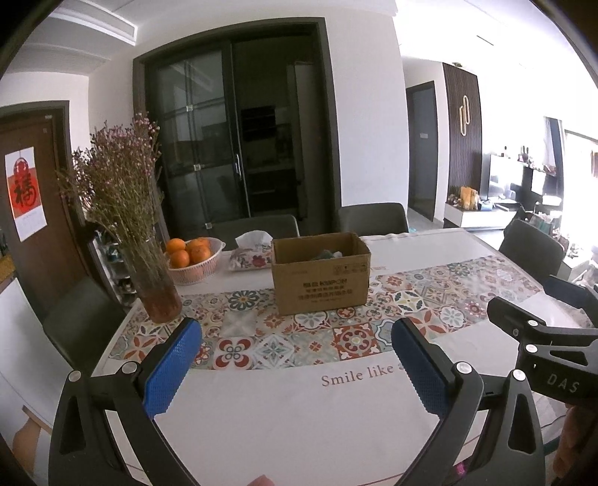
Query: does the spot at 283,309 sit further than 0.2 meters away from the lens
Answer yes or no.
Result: yes
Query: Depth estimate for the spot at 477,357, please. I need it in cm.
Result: about 35 centimeters
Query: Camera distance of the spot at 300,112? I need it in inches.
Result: about 62 inches
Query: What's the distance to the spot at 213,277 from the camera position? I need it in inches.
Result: about 30 inches
